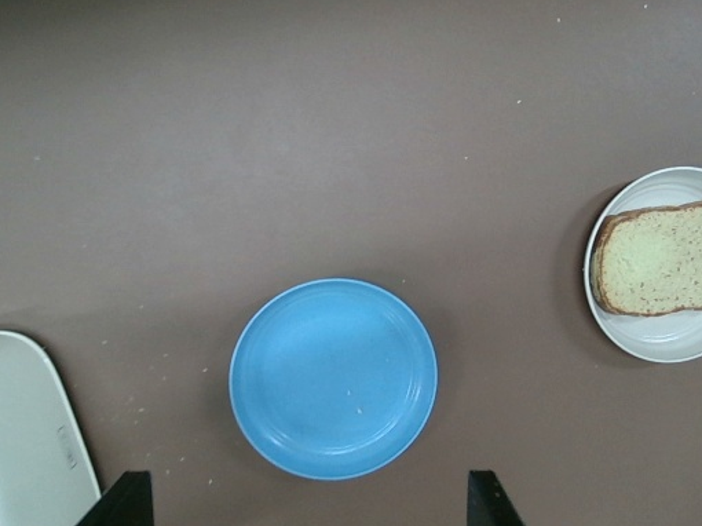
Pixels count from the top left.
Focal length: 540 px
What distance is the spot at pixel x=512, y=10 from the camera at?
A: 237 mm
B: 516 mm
B: 516 mm
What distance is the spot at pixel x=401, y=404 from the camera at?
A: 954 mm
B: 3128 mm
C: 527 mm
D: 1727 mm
C: 527 mm
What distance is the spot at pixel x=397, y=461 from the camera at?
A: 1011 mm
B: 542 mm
B: 542 mm
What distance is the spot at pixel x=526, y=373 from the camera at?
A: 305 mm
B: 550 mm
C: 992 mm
B: 550 mm
